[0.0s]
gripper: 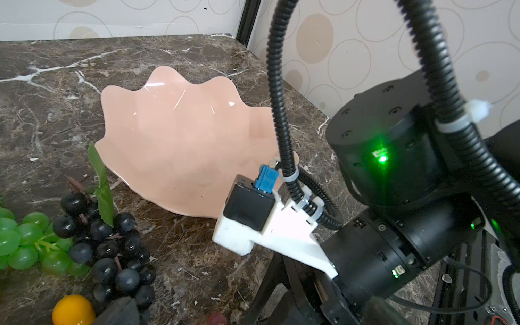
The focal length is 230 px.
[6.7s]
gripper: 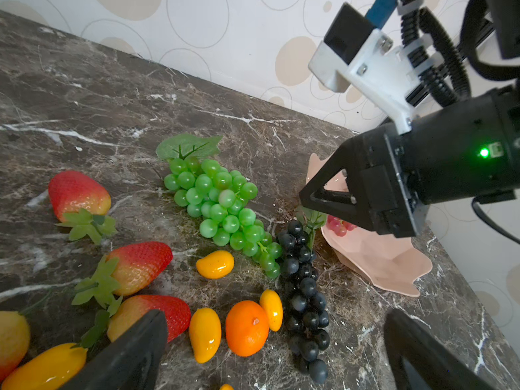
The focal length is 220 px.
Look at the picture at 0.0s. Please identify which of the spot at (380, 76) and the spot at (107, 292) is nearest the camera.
The closer one is the spot at (107, 292).
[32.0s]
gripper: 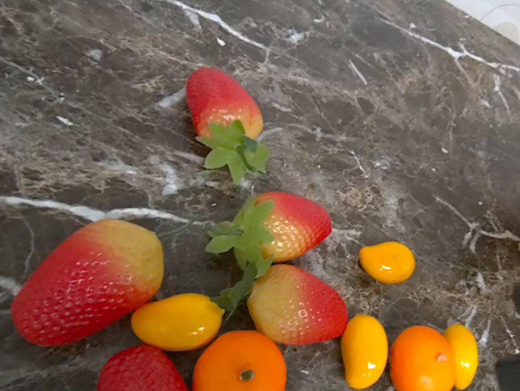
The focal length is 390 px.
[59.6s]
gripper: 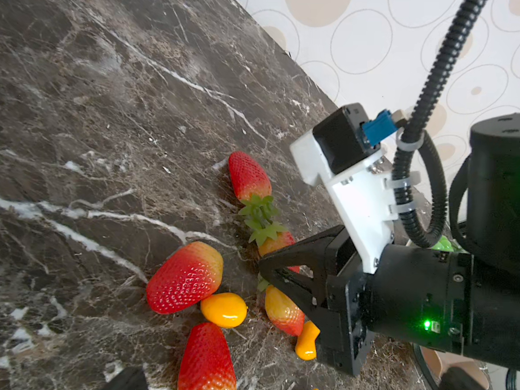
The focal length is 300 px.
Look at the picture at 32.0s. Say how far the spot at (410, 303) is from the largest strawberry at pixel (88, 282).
It comes to 0.190 metres.
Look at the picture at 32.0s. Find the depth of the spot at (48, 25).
Somewhere near 0.281 metres.
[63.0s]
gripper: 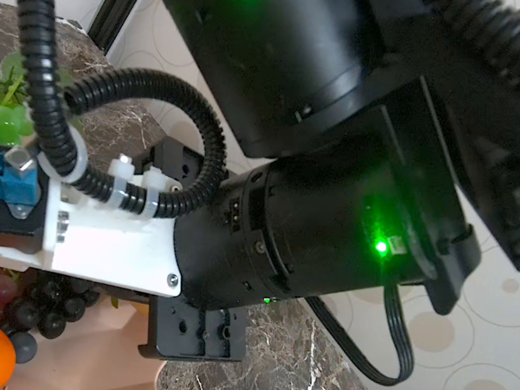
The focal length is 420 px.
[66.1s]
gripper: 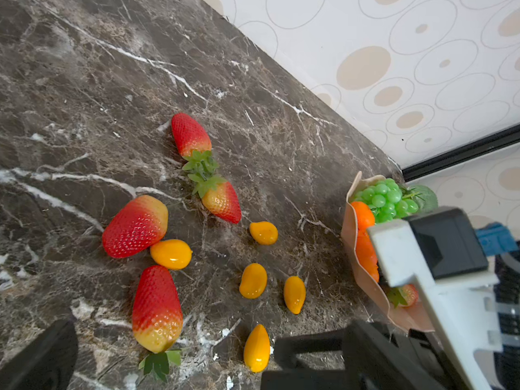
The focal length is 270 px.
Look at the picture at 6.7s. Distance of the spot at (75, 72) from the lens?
Estimated at 0.322 metres.
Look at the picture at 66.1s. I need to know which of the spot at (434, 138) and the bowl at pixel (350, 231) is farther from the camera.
That would be the spot at (434, 138).
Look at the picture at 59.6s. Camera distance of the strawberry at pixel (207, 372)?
It's roughly 0.200 metres from the lens.
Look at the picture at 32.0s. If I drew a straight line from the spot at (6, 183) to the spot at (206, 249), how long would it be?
My estimate is 0.095 metres.
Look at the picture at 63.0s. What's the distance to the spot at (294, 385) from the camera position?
Roughly 0.455 metres from the viewpoint.
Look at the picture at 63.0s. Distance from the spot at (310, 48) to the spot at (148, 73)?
About 0.063 metres, straight-line.
